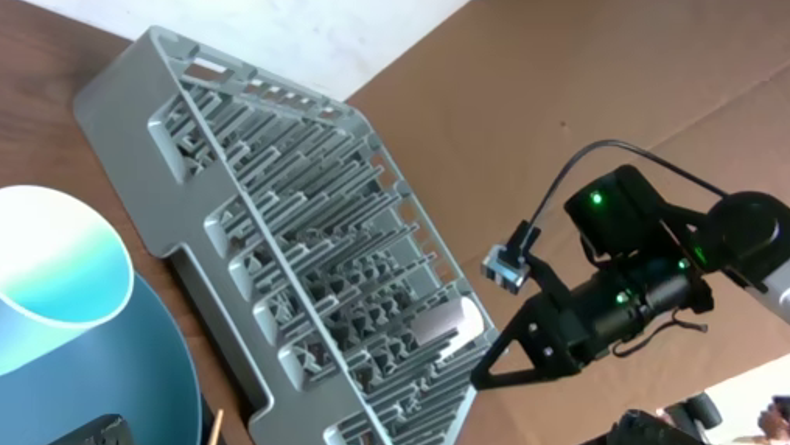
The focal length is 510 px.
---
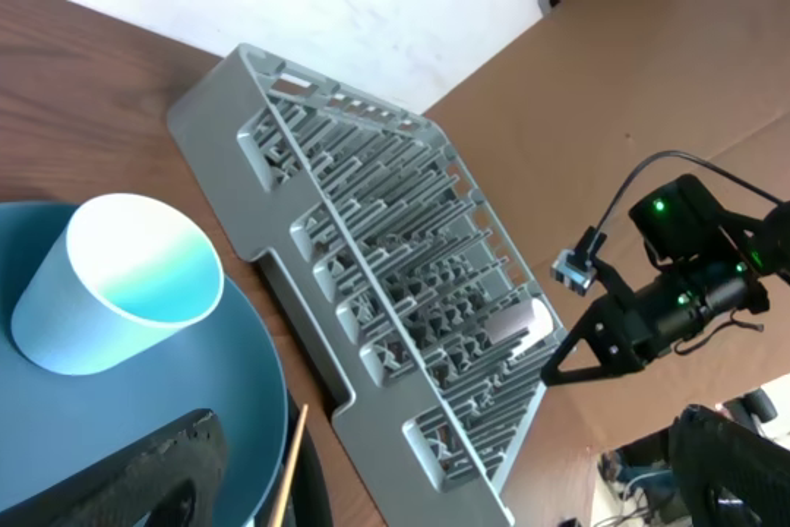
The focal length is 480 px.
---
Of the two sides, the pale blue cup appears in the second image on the left.
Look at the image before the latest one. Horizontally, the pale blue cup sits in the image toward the left.
